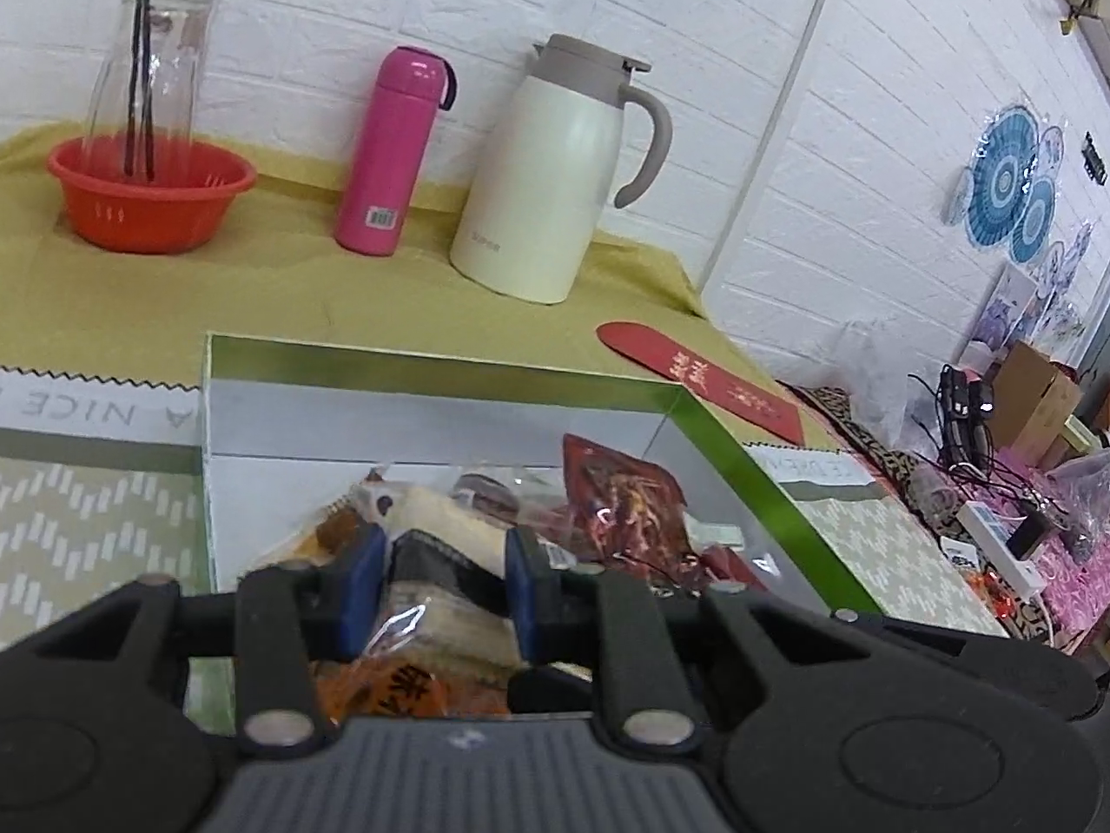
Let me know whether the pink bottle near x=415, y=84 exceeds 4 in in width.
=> no
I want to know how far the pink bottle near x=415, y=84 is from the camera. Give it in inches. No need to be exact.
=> about 21 in
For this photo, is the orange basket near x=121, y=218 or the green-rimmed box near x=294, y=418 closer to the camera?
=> the green-rimmed box
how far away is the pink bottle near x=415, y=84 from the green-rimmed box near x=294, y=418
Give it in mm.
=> about 363 mm
